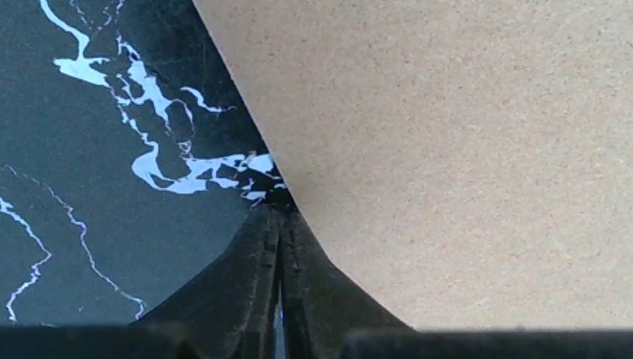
What's the distance from my viewpoint to pixel (x=447, y=249) (millimeters)? About 157 mm
From the camera, how far is pixel (x=513, y=51) (millimeters)? About 116 mm
Tell me how far it is between pixel (x=513, y=51) and pixel (x=447, y=249). Use millimeters. About 59 mm
How far from the camera would you say pixel (x=266, y=38) is (millimeters)? About 109 mm
Where along the depth axis is pixel (x=142, y=207), counting from the camera (millimeters)? About 142 mm
Checking: how far is pixel (x=447, y=43) from pixel (x=231, y=44) (millimeters)? About 40 mm
What's the depth to pixel (x=447, y=43) (millimeters)? About 113 mm
What's the z-distance of pixel (x=10, y=10) from the camera (millimeters)? About 103 mm
